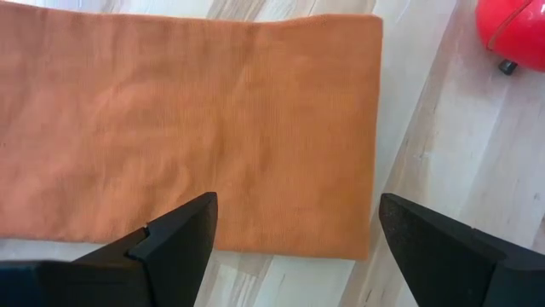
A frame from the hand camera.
The gap between the jaw tips and the orange cloth at (188, 119) is about 8 cm.
